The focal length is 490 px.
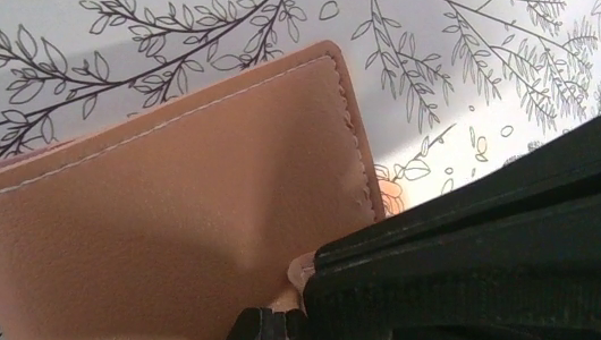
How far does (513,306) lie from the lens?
0.219ft

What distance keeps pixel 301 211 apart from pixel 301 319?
0.022 meters

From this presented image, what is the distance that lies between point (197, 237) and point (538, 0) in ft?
0.534

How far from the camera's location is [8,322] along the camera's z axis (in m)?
0.071

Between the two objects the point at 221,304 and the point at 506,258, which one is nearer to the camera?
the point at 506,258

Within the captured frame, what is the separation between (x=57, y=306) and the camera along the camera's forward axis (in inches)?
2.81

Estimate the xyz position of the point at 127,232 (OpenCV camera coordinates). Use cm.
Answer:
(-2.8, 1.0, 7.7)

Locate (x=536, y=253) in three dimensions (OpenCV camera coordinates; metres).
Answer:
(0.030, 0.011, 0.065)

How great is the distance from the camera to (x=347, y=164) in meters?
0.106

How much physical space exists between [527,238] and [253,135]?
48 mm

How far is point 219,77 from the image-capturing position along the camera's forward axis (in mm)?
101

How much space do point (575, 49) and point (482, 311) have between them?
17.6cm

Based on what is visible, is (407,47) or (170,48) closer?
(170,48)

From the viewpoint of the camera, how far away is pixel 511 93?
0.178 m

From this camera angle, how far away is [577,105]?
0.213 metres

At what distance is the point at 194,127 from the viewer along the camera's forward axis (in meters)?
0.083

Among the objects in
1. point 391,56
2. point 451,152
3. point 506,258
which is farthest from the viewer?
point 451,152

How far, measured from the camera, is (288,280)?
0.099m

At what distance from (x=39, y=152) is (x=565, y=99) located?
0.198 m

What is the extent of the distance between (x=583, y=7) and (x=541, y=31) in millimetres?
37

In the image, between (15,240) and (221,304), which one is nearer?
(15,240)

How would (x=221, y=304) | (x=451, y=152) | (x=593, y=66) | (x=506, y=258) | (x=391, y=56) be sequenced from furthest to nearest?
(x=593, y=66), (x=451, y=152), (x=391, y=56), (x=221, y=304), (x=506, y=258)

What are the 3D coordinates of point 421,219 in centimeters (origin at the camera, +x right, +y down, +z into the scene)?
(2.0, 0.8, 8.3)
